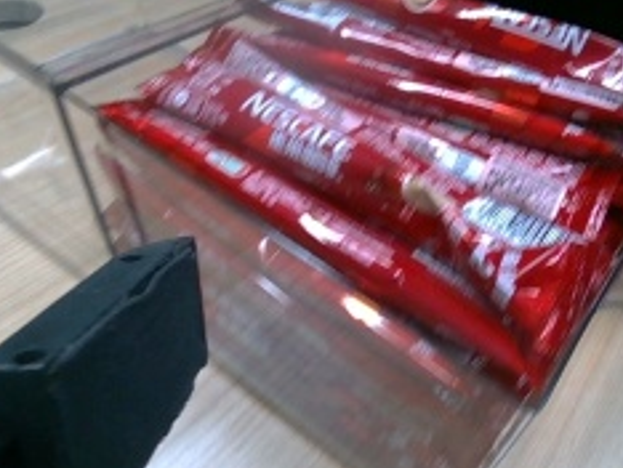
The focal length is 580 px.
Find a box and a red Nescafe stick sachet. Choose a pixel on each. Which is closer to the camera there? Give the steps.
Box: at (33, 25), depth ≈ 32.9 cm
Red Nescafe stick sachet: at (374, 261), depth ≈ 14.5 cm
Compare the depths: 14.5 < 32.9
Closer to the camera: red Nescafe stick sachet
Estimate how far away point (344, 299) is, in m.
0.15
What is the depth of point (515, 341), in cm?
13.2
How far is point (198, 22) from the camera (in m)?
0.19
